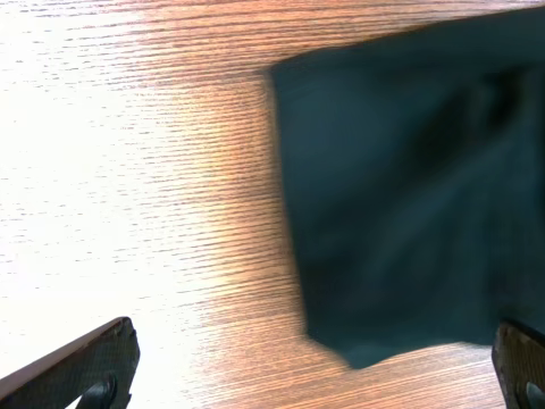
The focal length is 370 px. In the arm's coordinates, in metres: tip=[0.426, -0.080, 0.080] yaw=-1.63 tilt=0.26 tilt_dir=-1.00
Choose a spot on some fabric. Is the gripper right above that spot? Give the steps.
Fabric: pixel (480, 131)
Spot straight below the gripper: (277, 219)
Error right in the image ≈ 0.107 m
Error up in the image ≈ 0.041 m
Image right, in the arm's axes = (cos(yaw), sin(yaw)) = (cos(-1.63), sin(-1.63)) = (-0.059, -0.998)
Image up, in the arm's axes = (-sin(yaw), cos(yaw)) = (0.998, -0.059)
Move = error right × image right + error up × image up = 0.107 × (-0.059, -0.998) + 0.041 × (0.998, -0.059) = (0.035, -0.109) m
Target = tip + move = (0.426, -0.080) + (0.035, -0.109) = (0.461, -0.189) m
Distance to move = √(0.035² + (-0.109)²) = 0.114 m
Lined up (within 0.02 m)? 0.114 ≥ 0.02, so no
